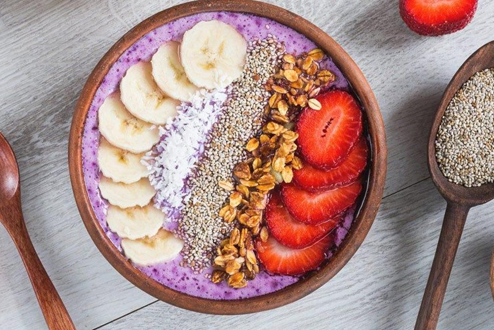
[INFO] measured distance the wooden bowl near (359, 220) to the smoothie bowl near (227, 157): 0.071 m.
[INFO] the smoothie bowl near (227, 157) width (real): 0.154 m.
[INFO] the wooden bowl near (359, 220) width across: 0.153 m.
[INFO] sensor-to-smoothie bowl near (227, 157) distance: 0.445 m.
